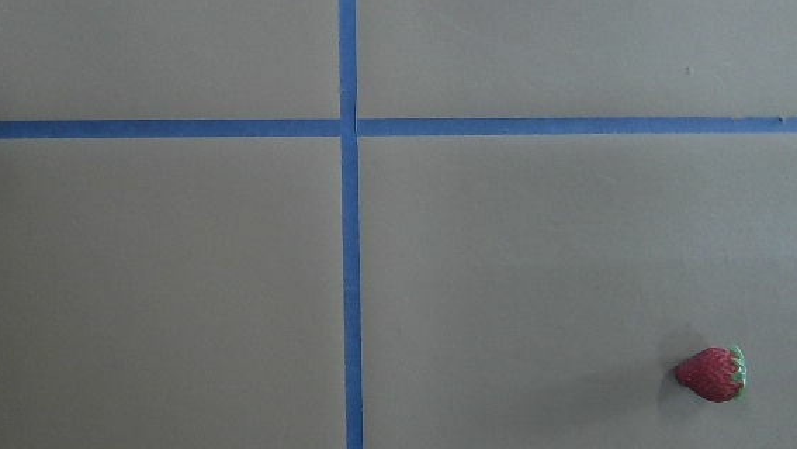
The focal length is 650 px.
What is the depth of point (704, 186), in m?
0.40
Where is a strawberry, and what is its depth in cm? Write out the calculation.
Location: (714, 372)
Edges: (709, 348), (712, 400)
Apparent span = √((712 − 709)² + (400 − 348)²) = 52 px
Actual span ≈ 3.0 cm
Distance from the camera = focal length × actual span ÷ apparent span = 650 × 3.0 ÷ 52 = 37.5 cm
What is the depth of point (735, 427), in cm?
40.2
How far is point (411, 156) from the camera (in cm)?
38.3
